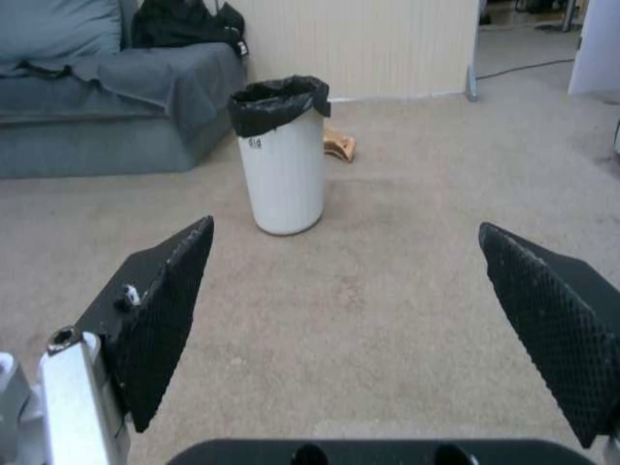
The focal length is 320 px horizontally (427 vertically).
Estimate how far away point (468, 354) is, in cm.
50.4
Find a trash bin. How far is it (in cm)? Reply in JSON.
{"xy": [276, 115], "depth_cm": 67.0}
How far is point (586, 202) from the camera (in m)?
0.793
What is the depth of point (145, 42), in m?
1.508
